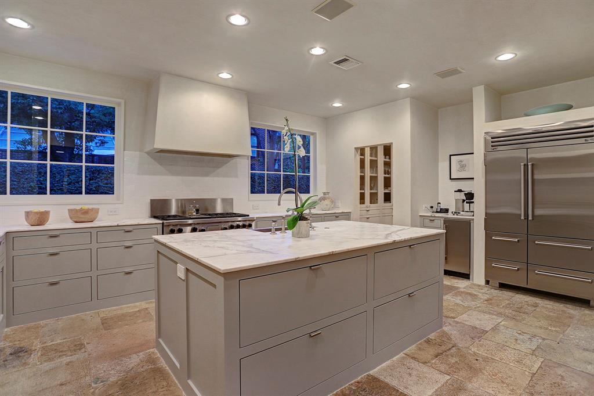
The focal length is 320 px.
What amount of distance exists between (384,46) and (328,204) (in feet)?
9.69

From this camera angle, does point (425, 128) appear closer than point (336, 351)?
No

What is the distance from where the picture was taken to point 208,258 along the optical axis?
1595 millimetres

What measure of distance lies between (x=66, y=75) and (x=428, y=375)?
4.48 m

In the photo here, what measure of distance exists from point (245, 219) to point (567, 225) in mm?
3678

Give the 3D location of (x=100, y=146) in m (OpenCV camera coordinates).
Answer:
(-2.38, -0.63, 3.89)

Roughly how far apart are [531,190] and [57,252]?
5.07 metres

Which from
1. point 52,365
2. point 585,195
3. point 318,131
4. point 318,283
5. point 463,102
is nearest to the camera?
point 318,283

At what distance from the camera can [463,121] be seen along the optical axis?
5000 mm

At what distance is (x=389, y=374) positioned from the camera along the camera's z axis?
2.11 m

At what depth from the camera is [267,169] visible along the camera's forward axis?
5363 millimetres

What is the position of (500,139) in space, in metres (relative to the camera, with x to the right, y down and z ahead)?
(2.50, -0.72, 3.92)

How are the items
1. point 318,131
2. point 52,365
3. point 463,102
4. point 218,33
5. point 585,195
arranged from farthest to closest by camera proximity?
point 318,131, point 463,102, point 585,195, point 218,33, point 52,365

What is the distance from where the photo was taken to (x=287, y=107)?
5230mm

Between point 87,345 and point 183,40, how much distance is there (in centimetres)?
269

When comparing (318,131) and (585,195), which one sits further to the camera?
(318,131)

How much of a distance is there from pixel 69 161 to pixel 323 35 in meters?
3.16

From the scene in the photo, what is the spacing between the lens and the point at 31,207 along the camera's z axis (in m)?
3.38

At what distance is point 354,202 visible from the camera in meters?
5.47

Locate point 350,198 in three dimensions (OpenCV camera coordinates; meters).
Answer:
(0.92, 0.00, 5.51)

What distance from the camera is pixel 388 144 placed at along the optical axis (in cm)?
502

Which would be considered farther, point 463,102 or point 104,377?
point 463,102

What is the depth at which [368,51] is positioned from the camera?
318 cm
